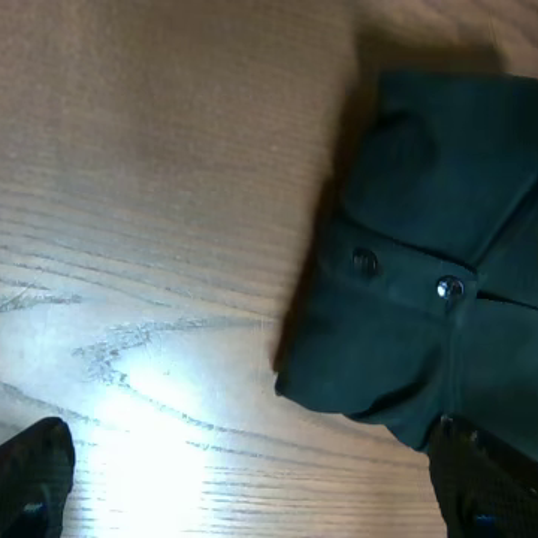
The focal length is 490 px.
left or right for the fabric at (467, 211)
right
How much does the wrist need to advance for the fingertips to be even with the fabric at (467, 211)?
14.8 centimetres
